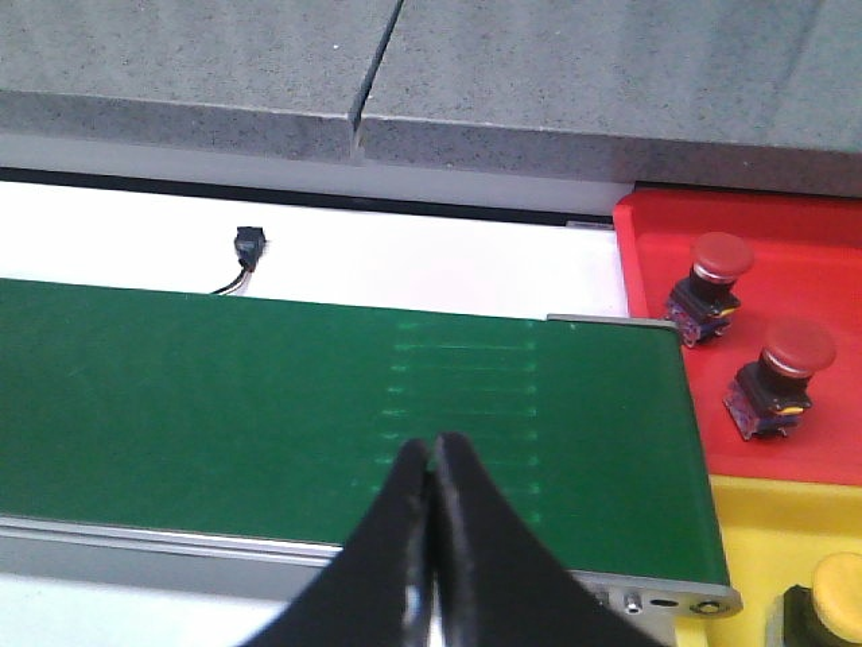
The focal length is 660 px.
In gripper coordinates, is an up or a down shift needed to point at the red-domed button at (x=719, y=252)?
Down.
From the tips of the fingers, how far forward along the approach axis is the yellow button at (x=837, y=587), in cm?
12.5 centimeters.
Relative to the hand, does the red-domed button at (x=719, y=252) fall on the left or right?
Right.
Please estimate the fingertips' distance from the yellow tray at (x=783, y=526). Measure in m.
0.334 meters.
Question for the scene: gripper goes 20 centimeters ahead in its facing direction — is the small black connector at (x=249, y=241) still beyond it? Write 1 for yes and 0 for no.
1
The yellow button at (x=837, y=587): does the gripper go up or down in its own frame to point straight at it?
Down.
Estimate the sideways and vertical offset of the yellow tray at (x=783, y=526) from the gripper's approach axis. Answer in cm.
Right by 19.4 centimeters, down by 17.3 centimeters.
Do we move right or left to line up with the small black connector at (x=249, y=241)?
Left.
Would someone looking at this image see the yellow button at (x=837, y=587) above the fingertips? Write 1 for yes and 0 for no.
0.
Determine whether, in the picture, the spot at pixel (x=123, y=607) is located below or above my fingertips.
Below.
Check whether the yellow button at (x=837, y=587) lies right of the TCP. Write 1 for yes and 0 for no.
1
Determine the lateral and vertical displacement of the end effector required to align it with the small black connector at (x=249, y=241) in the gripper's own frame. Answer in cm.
Left by 14.5 centimeters, down by 6.3 centimeters.
